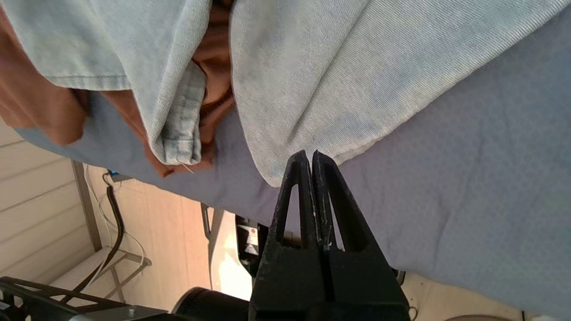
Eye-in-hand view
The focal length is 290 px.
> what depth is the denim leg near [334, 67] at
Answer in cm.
About 23.9 cm.
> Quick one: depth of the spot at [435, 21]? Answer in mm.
Close to 207 mm.
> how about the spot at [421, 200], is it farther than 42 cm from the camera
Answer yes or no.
No
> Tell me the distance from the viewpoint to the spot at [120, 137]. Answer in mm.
390 mm.
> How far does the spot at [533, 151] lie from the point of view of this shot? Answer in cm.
That's 22.7 cm.
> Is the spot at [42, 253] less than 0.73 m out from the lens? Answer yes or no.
No
